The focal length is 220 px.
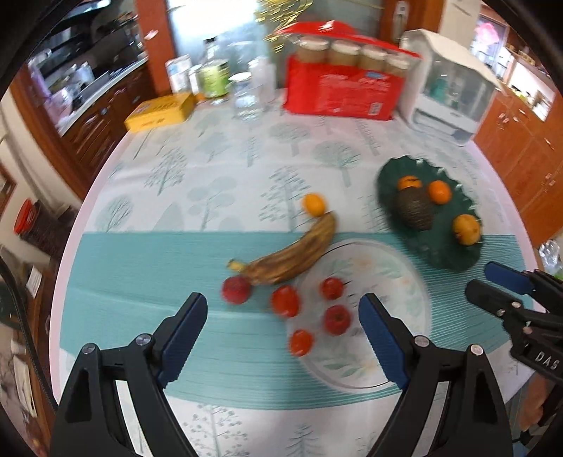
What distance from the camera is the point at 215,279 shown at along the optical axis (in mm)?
262

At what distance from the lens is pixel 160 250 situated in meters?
0.279

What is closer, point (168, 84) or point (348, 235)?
point (348, 235)

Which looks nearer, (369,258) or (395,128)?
(369,258)

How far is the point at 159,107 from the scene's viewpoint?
416mm

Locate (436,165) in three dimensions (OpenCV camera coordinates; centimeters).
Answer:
(36.6, -17.2, 38.8)

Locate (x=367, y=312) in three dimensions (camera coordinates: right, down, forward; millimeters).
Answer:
(44, 38, 99)

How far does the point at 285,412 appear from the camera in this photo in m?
0.185

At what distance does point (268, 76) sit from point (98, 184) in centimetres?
47.3

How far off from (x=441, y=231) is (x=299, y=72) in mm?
400

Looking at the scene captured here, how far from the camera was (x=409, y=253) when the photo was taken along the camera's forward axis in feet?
0.927

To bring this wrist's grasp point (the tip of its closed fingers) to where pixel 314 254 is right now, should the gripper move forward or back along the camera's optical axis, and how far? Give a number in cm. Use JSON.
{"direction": "forward", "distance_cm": 12.2}

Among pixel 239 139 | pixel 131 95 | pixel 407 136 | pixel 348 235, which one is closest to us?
pixel 348 235

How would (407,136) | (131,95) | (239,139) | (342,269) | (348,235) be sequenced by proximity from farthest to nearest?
(131,95) → (407,136) → (239,139) → (348,235) → (342,269)

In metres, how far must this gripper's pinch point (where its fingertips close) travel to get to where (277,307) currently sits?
0.103

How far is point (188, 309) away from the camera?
92 millimetres

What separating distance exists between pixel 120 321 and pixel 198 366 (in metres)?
0.133

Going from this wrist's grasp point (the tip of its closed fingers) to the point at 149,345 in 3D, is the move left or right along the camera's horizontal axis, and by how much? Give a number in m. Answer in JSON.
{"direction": "left", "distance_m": 0.050}

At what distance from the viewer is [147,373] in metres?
0.052

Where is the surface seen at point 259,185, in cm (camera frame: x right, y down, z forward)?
(-3.3, -8.4, 33.6)

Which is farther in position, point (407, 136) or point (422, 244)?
point (407, 136)

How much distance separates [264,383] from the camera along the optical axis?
0.203 m

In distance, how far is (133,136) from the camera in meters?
0.433

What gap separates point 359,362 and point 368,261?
5.26 inches

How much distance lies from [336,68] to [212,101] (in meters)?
0.341

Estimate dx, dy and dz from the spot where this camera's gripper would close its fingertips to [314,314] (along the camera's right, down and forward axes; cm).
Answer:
(4.1, 5.5, 11.3)

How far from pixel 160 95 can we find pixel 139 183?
0.396 m
